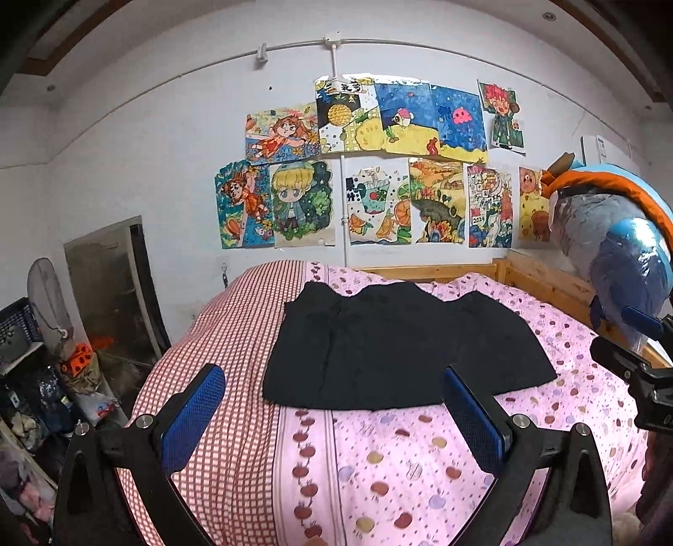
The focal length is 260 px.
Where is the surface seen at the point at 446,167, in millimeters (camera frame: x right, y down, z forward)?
(484, -528, 933)

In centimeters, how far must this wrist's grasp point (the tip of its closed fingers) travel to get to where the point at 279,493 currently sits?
20.8

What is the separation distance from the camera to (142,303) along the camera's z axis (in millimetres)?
1084

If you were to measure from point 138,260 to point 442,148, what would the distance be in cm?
151.9

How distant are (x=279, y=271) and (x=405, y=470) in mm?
558

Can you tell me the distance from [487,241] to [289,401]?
111.3 centimetres

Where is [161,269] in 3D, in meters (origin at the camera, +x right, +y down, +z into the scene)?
(-0.865, -0.118, 1.105)

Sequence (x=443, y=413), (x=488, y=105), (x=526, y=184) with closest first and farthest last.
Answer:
(x=443, y=413) → (x=488, y=105) → (x=526, y=184)

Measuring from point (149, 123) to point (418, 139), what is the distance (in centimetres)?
129.7

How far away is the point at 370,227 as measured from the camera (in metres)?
1.03

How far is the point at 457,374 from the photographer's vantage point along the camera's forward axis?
0.308 feet

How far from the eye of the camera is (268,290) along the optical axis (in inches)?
23.25

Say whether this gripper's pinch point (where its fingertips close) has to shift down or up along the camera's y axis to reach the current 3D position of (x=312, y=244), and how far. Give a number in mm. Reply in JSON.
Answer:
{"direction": "up", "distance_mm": 231}

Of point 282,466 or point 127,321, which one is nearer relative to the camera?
point 282,466

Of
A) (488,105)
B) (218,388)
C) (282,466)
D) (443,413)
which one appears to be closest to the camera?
(218,388)

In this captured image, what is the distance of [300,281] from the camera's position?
0.66 metres

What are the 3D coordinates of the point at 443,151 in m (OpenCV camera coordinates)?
(0.465, -0.592, 0.906)

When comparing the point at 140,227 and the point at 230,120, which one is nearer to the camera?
the point at 230,120

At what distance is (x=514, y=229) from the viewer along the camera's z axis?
1005mm

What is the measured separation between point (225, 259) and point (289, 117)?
679mm

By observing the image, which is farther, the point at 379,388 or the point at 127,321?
the point at 127,321

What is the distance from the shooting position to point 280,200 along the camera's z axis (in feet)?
3.27

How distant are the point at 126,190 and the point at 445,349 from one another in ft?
4.98

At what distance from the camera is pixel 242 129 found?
35.16 inches

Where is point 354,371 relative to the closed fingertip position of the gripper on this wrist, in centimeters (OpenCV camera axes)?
(3.1, 7.5, 21.7)

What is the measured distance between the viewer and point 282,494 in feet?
0.69

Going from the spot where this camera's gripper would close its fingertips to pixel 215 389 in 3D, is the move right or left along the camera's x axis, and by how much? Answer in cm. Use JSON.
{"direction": "left", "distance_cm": 5.0}
